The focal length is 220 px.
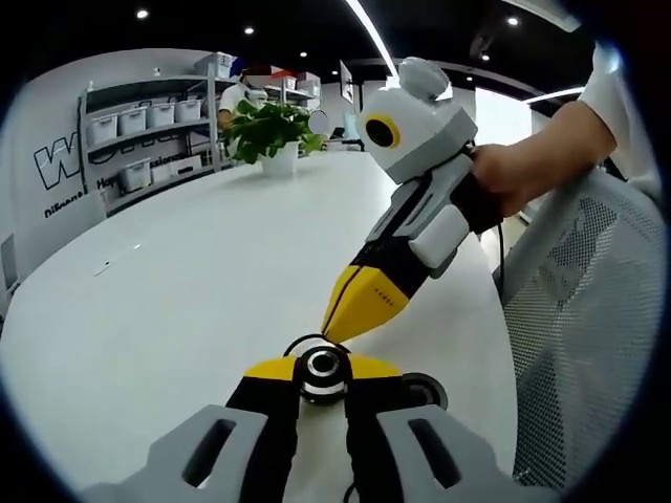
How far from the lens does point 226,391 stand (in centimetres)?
12.0

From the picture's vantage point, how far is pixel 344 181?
648 millimetres

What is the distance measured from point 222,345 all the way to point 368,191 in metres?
0.489

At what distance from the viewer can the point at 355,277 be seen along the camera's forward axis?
0.120 metres

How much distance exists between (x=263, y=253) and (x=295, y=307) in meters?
0.114

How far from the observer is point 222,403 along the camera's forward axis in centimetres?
11.1

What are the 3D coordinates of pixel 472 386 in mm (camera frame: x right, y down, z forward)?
(103, 95, 115)

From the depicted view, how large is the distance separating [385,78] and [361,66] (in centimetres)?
68.7

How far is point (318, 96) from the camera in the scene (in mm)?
3719

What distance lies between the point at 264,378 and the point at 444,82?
196 mm

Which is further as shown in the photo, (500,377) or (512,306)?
(512,306)

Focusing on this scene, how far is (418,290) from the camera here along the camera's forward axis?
0.211 meters

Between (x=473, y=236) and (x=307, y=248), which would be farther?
(x=473, y=236)

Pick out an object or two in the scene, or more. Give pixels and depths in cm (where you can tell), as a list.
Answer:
- metal wheel (322,370): 12.3 cm
- thin rubber ring (296,344)

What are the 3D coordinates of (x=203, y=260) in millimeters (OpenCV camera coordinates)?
(-173, 7, 269)

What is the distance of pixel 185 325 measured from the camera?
16.9 cm

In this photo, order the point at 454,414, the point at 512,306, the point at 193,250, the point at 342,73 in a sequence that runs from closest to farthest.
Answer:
the point at 454,414 < the point at 512,306 < the point at 193,250 < the point at 342,73

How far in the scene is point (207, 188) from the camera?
71.5 cm
